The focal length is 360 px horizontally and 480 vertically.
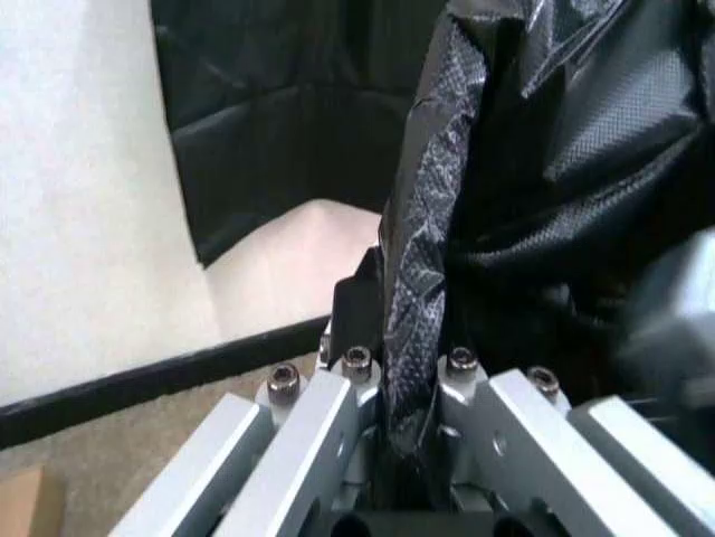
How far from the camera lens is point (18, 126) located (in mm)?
317

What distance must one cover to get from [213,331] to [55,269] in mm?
190

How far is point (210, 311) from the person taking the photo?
1.638 ft

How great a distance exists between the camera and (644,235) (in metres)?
0.126

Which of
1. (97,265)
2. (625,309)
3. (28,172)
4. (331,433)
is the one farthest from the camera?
(97,265)

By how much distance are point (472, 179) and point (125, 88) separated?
1.145ft

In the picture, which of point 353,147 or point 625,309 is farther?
point 353,147

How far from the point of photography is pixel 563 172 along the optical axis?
117 millimetres

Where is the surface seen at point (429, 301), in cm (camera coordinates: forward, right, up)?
(9.5, 1.9, -0.6)

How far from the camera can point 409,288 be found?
0.095 m

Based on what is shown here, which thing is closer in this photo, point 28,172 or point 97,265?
point 28,172

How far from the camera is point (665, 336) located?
0.393 ft

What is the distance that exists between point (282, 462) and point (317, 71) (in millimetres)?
381

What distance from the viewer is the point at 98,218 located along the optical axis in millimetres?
383

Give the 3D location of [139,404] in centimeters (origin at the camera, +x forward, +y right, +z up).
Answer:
(51.1, -30.9, -14.4)

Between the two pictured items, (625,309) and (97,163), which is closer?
(625,309)

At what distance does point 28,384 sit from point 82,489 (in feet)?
0.386

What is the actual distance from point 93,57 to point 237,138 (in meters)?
0.129

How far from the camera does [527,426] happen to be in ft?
0.227

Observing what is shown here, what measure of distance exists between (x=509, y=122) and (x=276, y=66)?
1.020 ft

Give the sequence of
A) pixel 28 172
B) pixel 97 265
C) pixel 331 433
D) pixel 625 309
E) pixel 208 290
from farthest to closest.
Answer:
1. pixel 208 290
2. pixel 97 265
3. pixel 28 172
4. pixel 625 309
5. pixel 331 433

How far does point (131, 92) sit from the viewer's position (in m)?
0.339

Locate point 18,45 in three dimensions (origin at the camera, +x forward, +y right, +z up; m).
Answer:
(0.293, -0.276, 0.137)
